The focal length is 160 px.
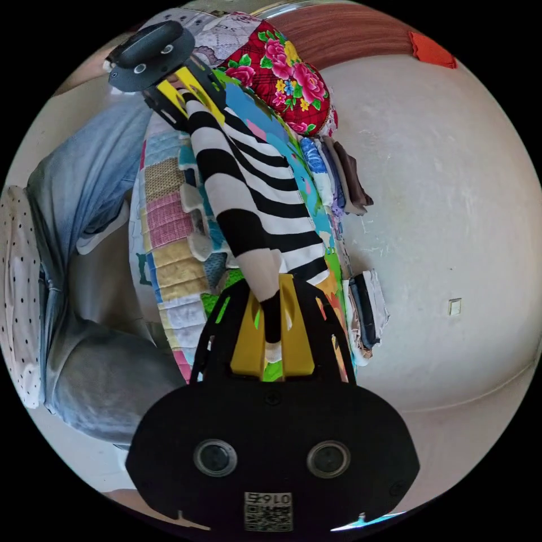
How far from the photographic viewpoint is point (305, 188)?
0.58 metres

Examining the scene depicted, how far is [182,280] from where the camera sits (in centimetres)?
20.4

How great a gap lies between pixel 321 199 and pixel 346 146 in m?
0.61

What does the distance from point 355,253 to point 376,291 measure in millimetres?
338

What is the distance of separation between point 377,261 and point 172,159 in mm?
1172

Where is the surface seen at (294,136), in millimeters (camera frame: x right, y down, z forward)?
(125, -775, 677)

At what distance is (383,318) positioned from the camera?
31.37 inches

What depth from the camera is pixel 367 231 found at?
94.1cm

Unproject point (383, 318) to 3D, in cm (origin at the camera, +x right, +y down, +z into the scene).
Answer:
(65.3, 24.9, 78.7)

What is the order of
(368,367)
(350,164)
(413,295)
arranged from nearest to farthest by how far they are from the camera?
1. (350,164)
2. (413,295)
3. (368,367)

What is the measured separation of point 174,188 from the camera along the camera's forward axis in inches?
8.02

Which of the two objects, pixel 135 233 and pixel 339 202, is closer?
pixel 135 233

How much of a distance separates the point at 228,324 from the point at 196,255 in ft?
0.48

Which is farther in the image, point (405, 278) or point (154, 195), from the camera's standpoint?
point (405, 278)

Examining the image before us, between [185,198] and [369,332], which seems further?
[369,332]

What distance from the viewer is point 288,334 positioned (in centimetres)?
7.3

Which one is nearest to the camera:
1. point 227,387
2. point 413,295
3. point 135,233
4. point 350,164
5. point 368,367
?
point 227,387

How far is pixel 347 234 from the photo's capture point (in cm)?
102.8

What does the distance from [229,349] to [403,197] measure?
4.005ft

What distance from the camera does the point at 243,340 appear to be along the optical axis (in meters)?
0.07

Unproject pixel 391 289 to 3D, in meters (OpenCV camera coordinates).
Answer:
(0.833, 0.093, 0.928)

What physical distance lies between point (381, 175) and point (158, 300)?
127.3cm

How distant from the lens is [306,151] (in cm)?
65.7
